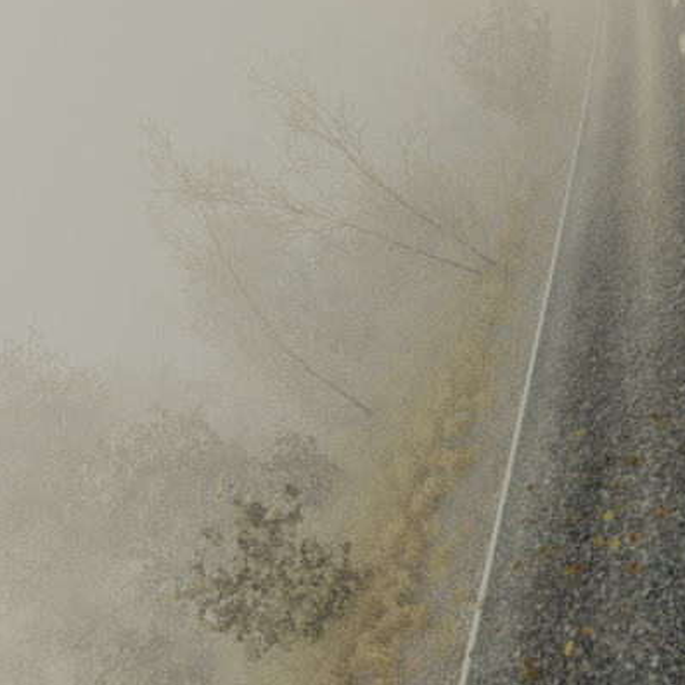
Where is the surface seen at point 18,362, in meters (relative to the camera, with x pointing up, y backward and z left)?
(-0.83, -19.46, 11.68)

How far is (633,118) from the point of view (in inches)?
561

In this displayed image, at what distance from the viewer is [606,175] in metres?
13.5

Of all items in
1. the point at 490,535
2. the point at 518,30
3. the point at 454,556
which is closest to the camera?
the point at 490,535

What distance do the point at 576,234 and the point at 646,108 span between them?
11.7 feet

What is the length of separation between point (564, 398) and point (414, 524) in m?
4.17

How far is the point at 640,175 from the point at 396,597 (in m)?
9.08

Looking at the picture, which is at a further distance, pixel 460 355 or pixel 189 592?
pixel 460 355

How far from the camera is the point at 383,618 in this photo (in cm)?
960

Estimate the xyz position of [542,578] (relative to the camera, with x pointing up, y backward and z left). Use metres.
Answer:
(-2.67, -5.98, -2.23)

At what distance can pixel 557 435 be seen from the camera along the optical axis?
7.78 meters

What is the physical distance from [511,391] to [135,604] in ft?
50.7

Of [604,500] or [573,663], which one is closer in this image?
[573,663]

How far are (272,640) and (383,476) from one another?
649 cm

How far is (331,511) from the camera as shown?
1756cm

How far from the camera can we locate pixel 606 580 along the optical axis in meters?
5.08

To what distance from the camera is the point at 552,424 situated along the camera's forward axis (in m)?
8.13

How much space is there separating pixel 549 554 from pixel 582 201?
10256mm

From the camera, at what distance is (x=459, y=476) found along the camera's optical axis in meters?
10.4

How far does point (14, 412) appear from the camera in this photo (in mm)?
19080

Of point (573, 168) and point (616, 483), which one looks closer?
point (616, 483)

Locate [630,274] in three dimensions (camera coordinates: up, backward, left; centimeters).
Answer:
(95, -893, -438)

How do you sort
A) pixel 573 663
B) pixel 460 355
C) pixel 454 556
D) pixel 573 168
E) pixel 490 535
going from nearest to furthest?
pixel 573 663 → pixel 490 535 → pixel 454 556 → pixel 460 355 → pixel 573 168
